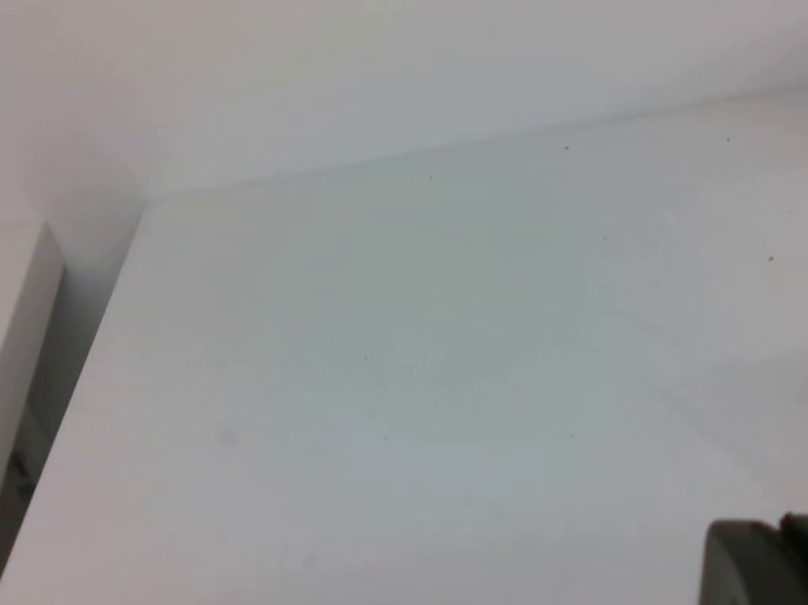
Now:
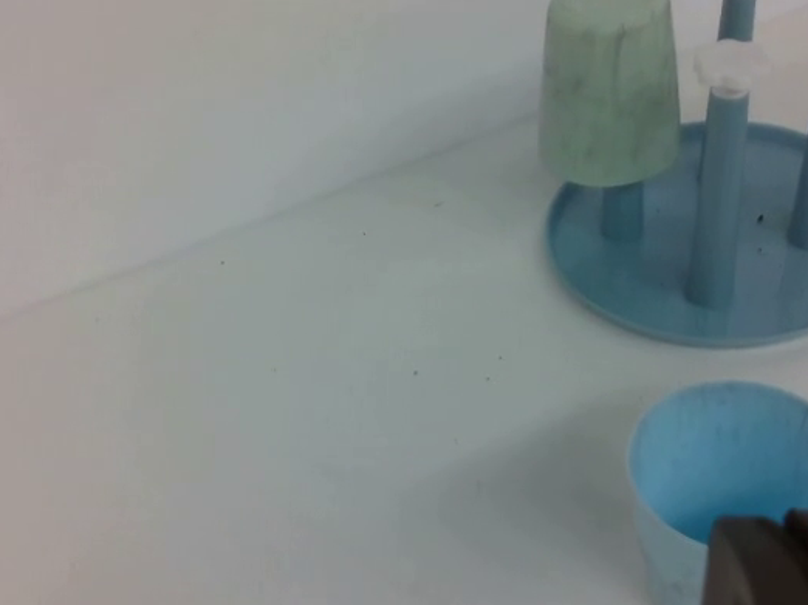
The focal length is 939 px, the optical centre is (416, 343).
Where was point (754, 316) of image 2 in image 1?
out of view
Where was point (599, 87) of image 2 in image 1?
out of view
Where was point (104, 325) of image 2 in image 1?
[441, 170]
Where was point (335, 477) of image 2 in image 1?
[656, 326]
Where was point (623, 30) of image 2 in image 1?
out of view
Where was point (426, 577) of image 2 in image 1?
[750, 433]
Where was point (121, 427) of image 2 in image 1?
[439, 250]
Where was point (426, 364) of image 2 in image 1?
[785, 244]
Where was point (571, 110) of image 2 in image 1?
out of view
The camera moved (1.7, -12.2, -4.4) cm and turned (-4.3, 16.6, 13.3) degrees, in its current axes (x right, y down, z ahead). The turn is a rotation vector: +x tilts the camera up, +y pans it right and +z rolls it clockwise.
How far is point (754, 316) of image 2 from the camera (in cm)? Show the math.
Same point in image 1: out of view, so can't triangulate
Depth by eye ≈ 50.8 cm
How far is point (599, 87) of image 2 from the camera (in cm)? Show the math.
Same point in image 1: out of view, so can't triangulate
Depth by eye ≈ 47.2 cm
